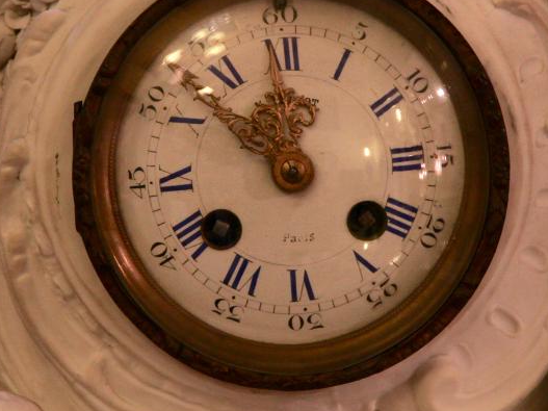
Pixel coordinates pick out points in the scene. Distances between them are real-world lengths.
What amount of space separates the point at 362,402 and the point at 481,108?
349 millimetres

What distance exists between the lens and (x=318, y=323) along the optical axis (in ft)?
6.55

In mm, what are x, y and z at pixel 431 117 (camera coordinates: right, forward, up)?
(169, 2002, 95)

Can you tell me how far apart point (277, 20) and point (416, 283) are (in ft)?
1.06

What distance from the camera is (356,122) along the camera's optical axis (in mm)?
2005

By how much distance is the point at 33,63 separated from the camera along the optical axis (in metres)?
2.09

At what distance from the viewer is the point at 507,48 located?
205 centimetres

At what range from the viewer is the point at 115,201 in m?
2.01

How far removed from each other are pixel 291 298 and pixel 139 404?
219 mm

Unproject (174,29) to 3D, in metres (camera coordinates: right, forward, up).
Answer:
(-0.11, 2.02, 0.19)

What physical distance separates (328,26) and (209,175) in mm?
207

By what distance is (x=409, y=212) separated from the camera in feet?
6.55

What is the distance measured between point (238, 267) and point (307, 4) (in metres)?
0.30

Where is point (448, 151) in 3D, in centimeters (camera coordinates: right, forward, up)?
(19, 200, 6)

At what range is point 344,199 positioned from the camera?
200 centimetres

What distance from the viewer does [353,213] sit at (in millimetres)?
1997

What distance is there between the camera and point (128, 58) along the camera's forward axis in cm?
201

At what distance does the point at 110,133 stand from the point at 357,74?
10.8 inches
